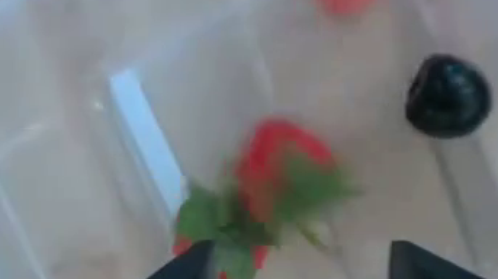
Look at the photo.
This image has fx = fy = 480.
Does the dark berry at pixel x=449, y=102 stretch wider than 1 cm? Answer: yep
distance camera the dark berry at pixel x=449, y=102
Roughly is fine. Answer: around 14 cm
